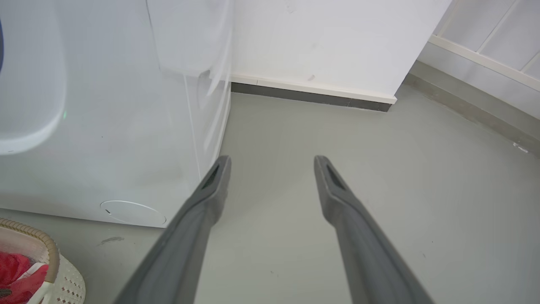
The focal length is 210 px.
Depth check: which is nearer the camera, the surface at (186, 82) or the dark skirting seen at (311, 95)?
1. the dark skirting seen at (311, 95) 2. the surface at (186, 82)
2
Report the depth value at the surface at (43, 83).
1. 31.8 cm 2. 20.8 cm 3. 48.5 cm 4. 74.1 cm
2
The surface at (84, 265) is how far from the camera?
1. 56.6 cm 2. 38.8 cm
2
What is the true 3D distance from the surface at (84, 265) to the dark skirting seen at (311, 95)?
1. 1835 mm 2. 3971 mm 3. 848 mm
3
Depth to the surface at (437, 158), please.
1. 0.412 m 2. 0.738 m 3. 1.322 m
2
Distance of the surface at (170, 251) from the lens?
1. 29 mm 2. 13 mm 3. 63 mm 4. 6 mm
3
